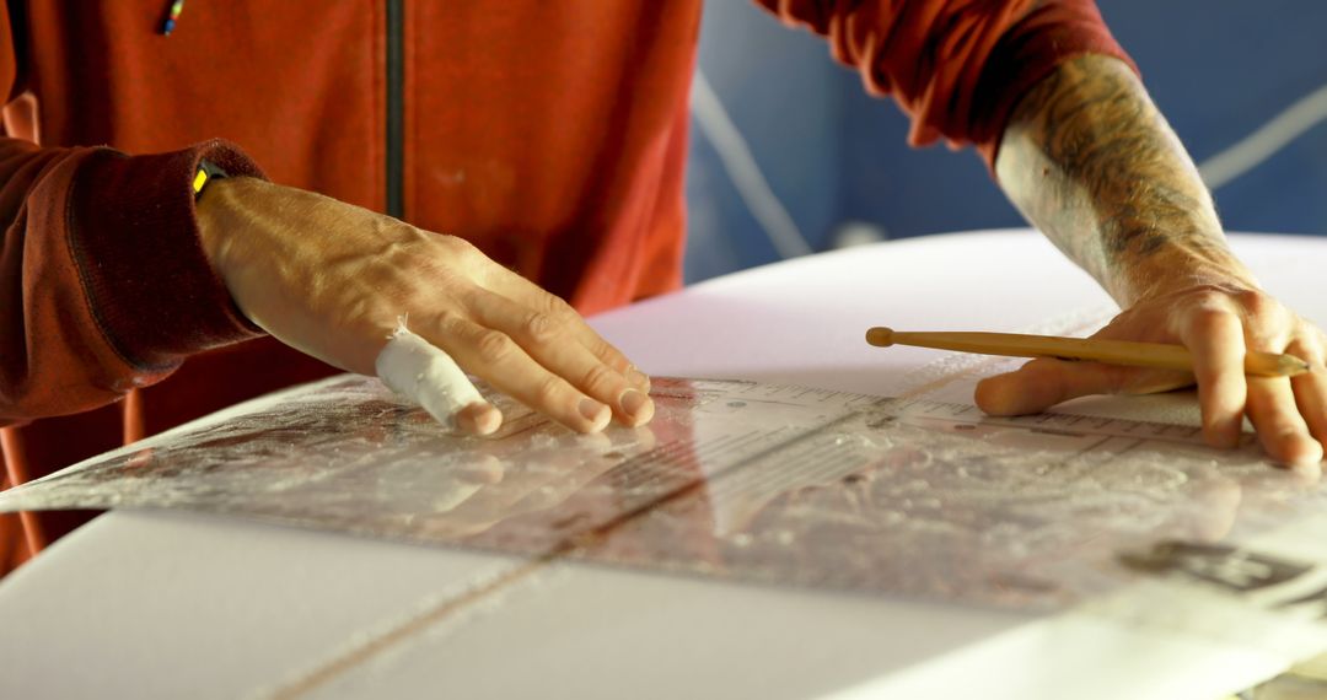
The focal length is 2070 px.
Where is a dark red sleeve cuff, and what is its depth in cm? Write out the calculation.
Pixel: (151, 254)
Endpoints: (133, 156), (172, 366)
Span in pixels = sqrt((172 - 133)^2 + (366 - 156)^2) = 214 px
Real span: about 8.6 cm
Distance = focal length * real span / span in pixels = 2070 * 8.6 / 214 = 83.2 cm
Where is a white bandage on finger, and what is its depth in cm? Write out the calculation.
Pixel: (425, 376)
Endpoints: (387, 344), (463, 407)
Span in pixels = sqrt((463 - 387)^2 + (407 - 344)^2) = 99 px
Real span: about 3.8 cm
Distance = focal length * real span / span in pixels = 2070 * 3.8 / 99 = 79.5 cm
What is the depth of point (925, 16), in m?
1.20
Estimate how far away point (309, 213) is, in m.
0.85
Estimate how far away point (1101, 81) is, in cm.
112.6
